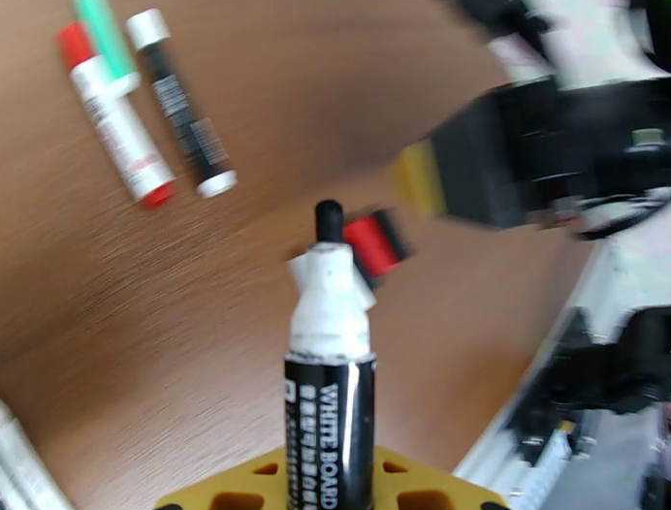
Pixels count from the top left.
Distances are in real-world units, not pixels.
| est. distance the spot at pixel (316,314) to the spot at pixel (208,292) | 17 centimetres |
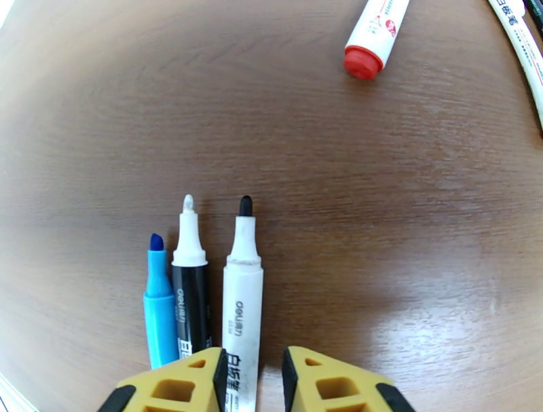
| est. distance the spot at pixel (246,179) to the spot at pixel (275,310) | 5 centimetres |
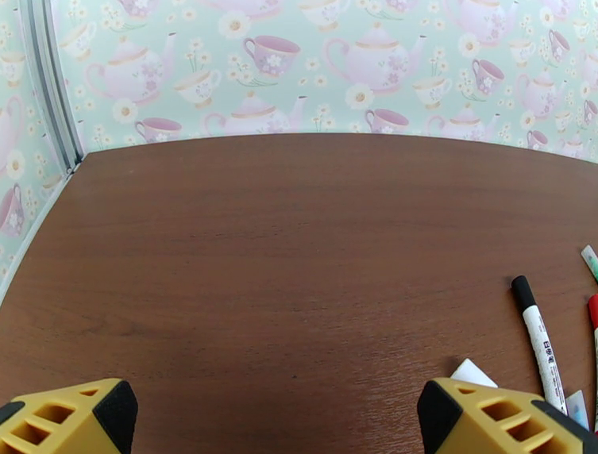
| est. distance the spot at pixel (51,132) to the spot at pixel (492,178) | 59 centimetres |
